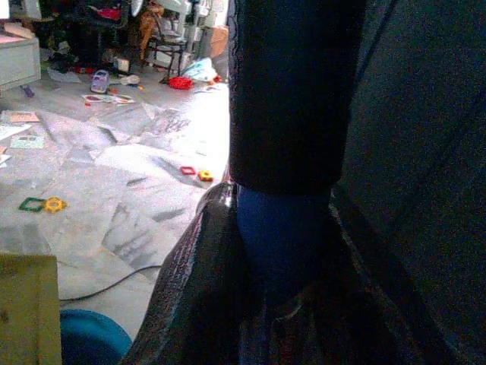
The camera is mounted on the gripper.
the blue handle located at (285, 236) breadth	1.6 cm
